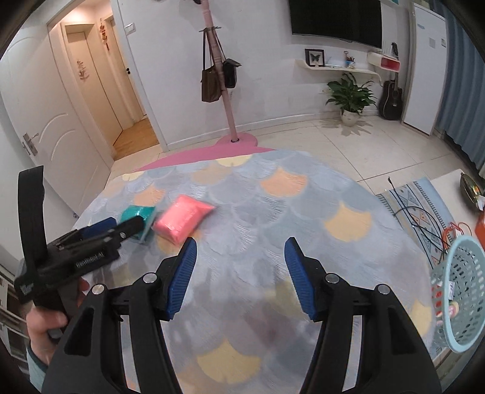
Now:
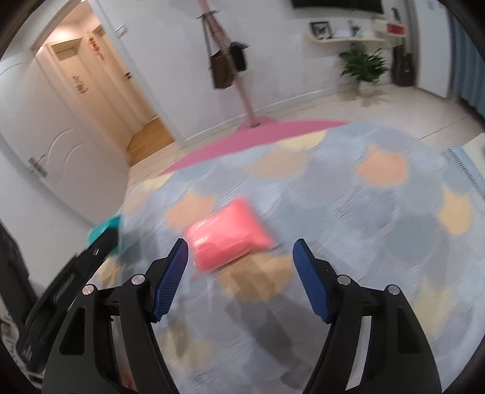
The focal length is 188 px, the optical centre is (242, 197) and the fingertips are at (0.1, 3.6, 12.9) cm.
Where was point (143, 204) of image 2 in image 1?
[119, 190]
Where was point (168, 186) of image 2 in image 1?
[139, 180]
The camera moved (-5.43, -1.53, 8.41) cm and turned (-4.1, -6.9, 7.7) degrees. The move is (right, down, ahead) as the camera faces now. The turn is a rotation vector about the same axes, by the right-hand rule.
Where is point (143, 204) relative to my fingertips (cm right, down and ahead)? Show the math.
Match in image 1: (119, 190)
Lens distortion: too large to triangulate
Depth by eye ≈ 22.3 cm
Right of the camera ≈ -13.0 cm
Down from the camera ≈ 1.0 cm
From the fingertips = (right, down, depth) − fingertips = (-13.0, 1.0, 22.3) − (0.1, 3.6, 12.9) = (-13.1, -2.6, 9.4) cm
Between the fingers? no
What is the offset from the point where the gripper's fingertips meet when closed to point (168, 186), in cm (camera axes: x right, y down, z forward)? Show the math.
Match in image 1: (139, 180)
Lens distortion: too large to triangulate
Depth by eye ≈ 22.3 cm
Right of the camera ≈ -9.3 cm
Down from the camera ≈ -1.3 cm
From the fingertips = (right, down, depth) − fingertips = (-9.3, -1.3, 22.3) − (0.1, 3.6, 12.9) = (-9.4, -4.9, 9.4) cm
Between the fingers? no
